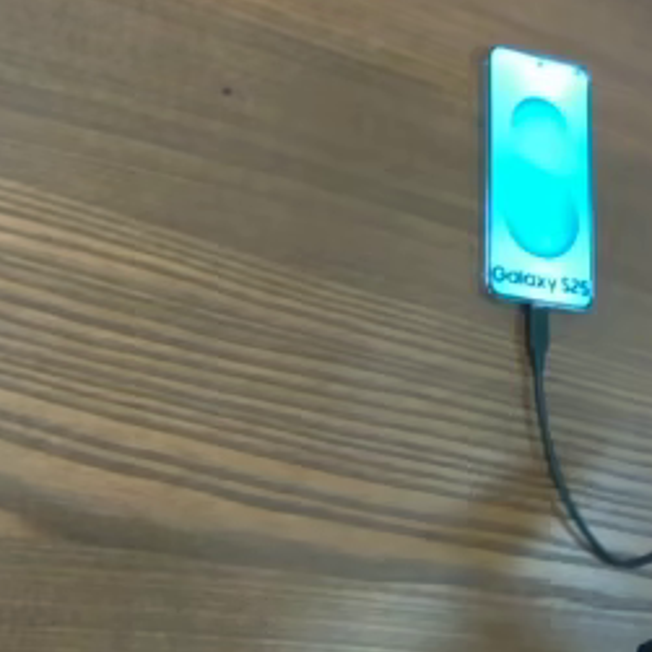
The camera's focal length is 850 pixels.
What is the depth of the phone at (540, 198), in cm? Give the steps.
Real size ≈ 14.2 cm
Edges: (540, 58), (540, 305)
Size in the image = 305 - 58 = 247 px
Depth = focal length * real size / size in the image = 850 * 14.2 / 247 = 48.9 cm
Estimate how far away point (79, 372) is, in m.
0.372
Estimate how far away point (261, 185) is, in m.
0.413
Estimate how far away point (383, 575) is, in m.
0.409
